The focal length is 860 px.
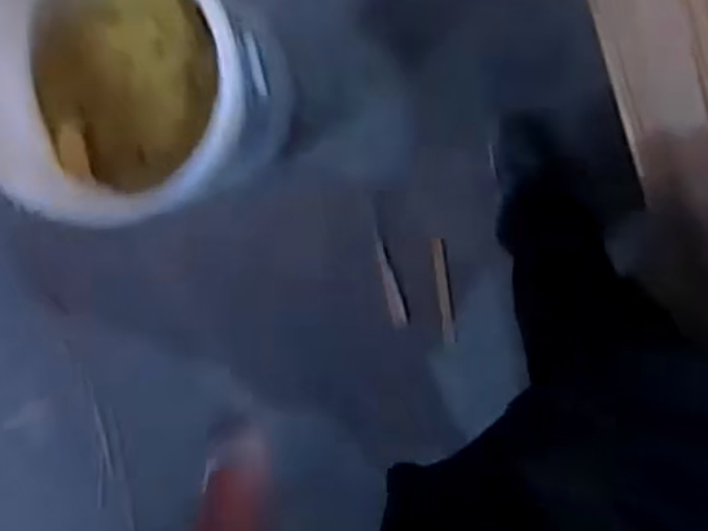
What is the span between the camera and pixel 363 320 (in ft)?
5.687

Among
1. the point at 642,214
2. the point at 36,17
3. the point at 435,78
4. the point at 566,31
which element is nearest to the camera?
the point at 36,17

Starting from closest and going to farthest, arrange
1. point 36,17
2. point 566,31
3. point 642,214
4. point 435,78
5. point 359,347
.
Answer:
1. point 36,17
2. point 642,214
3. point 566,31
4. point 435,78
5. point 359,347

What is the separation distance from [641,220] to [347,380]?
0.720m

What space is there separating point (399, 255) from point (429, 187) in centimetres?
15.0

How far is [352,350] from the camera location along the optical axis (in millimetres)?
1744

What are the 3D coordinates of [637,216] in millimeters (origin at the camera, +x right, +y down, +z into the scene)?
(419, -72, 1259)

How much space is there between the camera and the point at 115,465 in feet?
6.230

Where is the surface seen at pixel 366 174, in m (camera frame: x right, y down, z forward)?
(0.025, -0.176, 1.667)

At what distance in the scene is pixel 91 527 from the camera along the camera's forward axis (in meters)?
2.065

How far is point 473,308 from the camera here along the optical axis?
1.658 meters

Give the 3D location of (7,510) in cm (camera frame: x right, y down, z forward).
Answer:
(-83.2, 58.9, 209.5)

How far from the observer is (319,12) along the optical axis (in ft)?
5.171

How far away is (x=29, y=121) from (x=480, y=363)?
3.043 ft

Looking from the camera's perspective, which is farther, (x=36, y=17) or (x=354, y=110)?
(x=354, y=110)

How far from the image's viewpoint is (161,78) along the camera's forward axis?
3.837ft

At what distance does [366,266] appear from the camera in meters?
1.716

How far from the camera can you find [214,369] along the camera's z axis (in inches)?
69.12

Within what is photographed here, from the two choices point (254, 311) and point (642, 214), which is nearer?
point (642, 214)

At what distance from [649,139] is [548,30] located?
0.331 m

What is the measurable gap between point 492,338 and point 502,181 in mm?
302

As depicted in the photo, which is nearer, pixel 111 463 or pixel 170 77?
pixel 170 77

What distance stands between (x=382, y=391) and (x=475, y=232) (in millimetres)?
380
